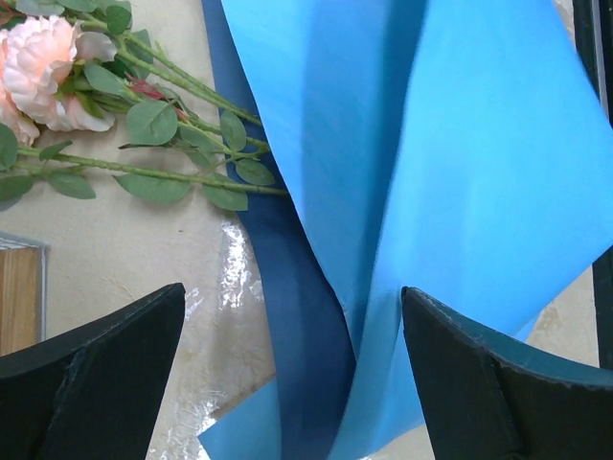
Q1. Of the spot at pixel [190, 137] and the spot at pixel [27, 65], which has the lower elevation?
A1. The spot at pixel [190, 137]

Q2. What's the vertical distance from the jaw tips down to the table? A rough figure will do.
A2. 6 inches

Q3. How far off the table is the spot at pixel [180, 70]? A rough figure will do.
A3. 0 inches

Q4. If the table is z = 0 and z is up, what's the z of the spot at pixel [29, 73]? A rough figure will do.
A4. 2 inches

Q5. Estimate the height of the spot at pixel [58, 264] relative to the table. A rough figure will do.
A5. 0 inches

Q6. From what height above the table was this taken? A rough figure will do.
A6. 12 inches

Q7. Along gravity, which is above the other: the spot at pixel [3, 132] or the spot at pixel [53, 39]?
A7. The spot at pixel [53, 39]

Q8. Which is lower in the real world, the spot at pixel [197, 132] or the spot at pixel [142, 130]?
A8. The spot at pixel [197, 132]

